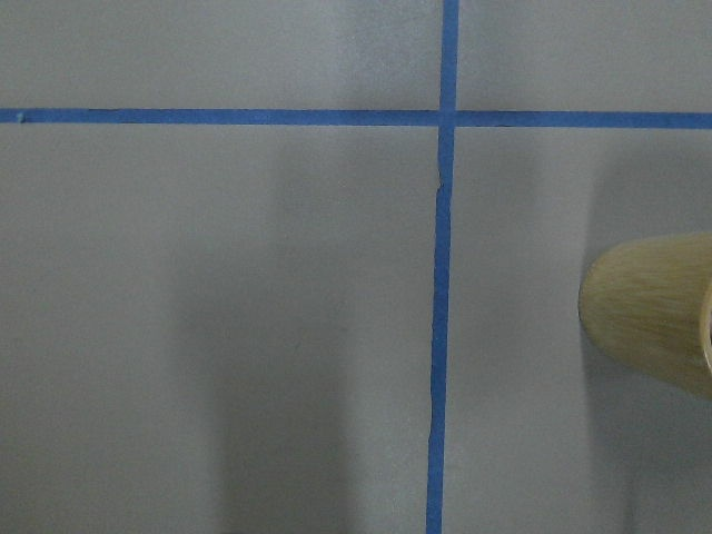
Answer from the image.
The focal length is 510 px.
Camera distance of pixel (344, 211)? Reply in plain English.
Roughly 33.6 centimeters.

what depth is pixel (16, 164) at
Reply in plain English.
Pixel (16, 164) sits about 35.0 centimeters away.

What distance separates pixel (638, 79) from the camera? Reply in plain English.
32.2 centimeters, roughly.

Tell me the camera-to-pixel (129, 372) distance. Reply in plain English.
Approximately 34.7 centimeters.

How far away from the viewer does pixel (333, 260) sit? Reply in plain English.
It's roughly 33.7 centimeters from the lens.

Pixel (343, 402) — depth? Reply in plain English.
I'd estimate 33.8 centimeters.

